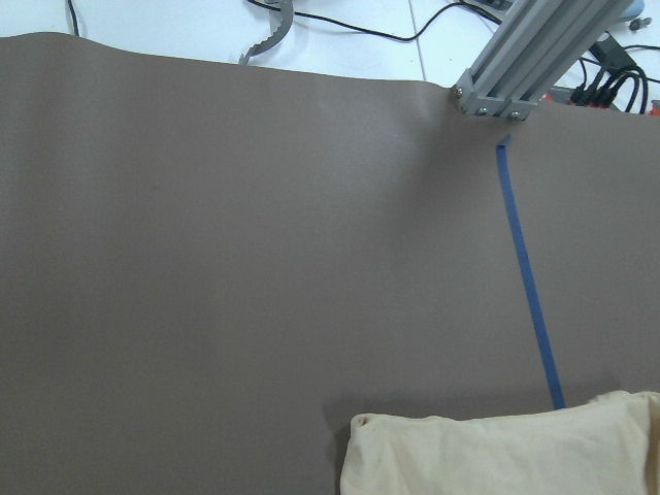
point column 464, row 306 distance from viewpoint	0.349 m
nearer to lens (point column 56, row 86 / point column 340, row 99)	point column 56, row 86
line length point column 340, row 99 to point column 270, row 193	0.110 m
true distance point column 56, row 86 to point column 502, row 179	0.350 m
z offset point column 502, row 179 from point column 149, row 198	0.086 m
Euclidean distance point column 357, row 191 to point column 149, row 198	0.149 m
